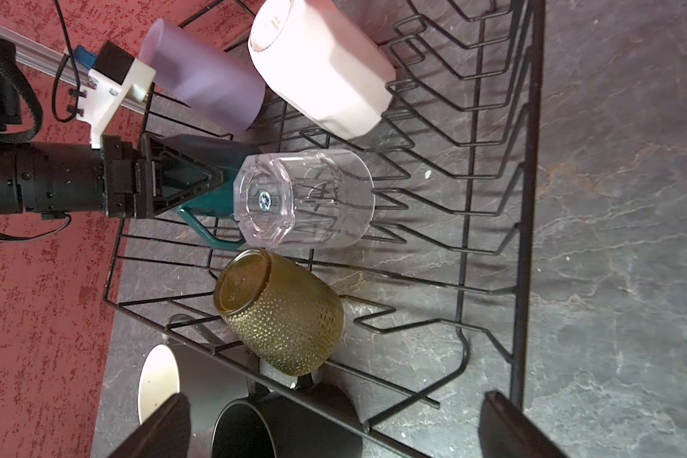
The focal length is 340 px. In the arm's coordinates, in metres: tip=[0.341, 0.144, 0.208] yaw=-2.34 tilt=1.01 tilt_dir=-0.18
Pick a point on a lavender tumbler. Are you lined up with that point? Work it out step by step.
Lavender tumbler: pixel (206, 80)
Where the gripper would land, going straight down: (513, 366)
Offset right in the picture ≈ -0.253 m
Offset up in the picture ≈ 0.283 m
Picture right, in the arm's axes = (cos(yaw), sin(yaw)) = (cos(-2.34), sin(-2.34)) = (-0.696, -0.718)
Picture up, in the arm's axes = (-sin(yaw), cos(yaw)) = (0.718, -0.696)
Move = offset right * picture right + offset up * picture up = -0.253 * (-0.696, -0.718) + 0.283 * (0.718, -0.696) = (0.379, -0.015) m
Target = tip + move = (0.341, 0.144) + (0.379, -0.015) = (0.720, 0.129) m
Length of the move = sqrt(0.379^2 + (-0.015)^2) = 0.379 m
Lined up (within 0.02 m)? 0.379 >= 0.02, so no
